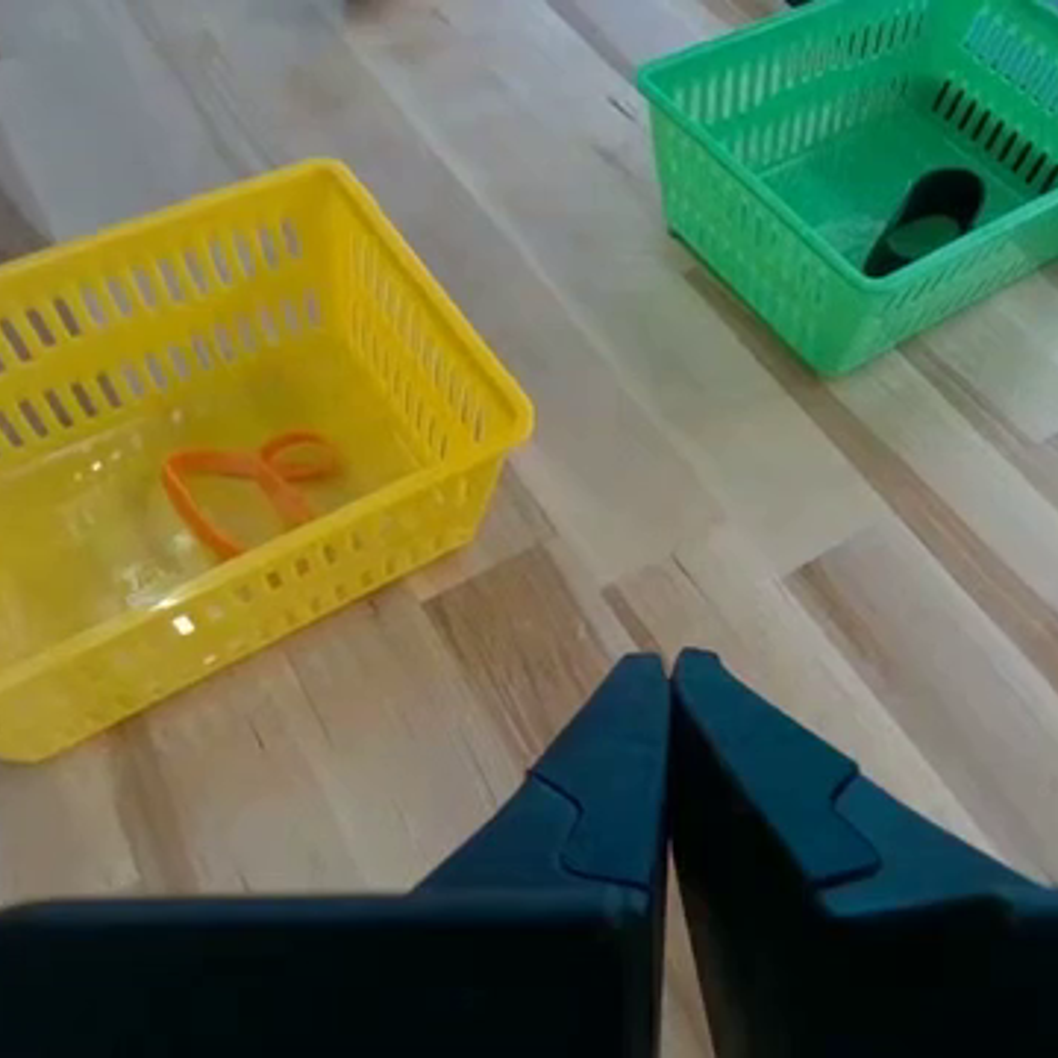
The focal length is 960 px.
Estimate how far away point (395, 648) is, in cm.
25.2
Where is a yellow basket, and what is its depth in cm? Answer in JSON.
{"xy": [130, 442], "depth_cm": 27.6}
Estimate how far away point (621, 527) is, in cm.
27.5
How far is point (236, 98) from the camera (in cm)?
36.5
